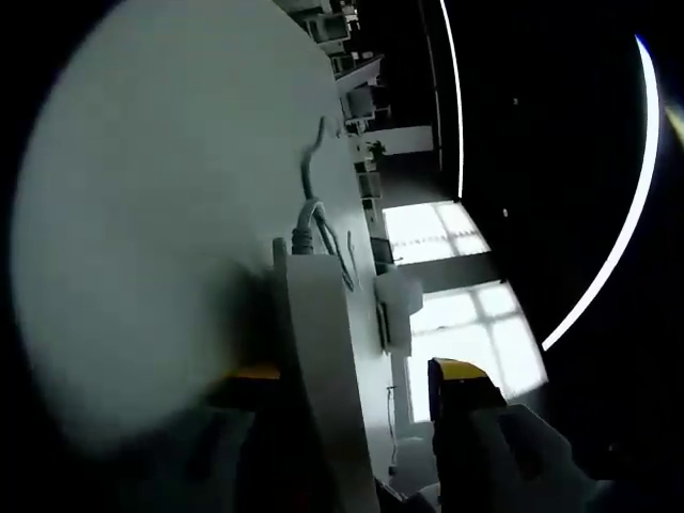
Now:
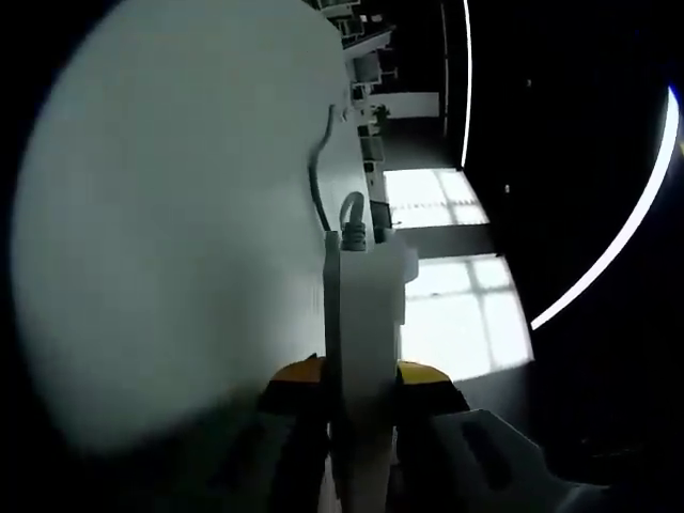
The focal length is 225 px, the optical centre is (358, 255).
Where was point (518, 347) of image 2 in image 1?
[531, 371]
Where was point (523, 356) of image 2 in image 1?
[536, 379]
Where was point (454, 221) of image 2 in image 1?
[456, 253]
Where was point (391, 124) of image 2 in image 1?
[388, 161]
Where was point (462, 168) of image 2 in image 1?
[459, 199]
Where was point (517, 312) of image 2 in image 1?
[527, 336]
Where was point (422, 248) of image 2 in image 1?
[426, 282]
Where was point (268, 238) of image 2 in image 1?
[250, 221]
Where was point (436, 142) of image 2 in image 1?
[432, 177]
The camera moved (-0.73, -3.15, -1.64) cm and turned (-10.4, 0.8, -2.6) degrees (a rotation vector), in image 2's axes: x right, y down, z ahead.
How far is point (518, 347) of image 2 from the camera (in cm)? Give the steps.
In image 1: (531, 371)
Lens distortion: too large to triangulate
Depth ≈ 219.7 cm
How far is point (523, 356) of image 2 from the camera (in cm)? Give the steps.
In image 1: (536, 379)
Lens distortion: too large to triangulate
Depth ≈ 211.4 cm
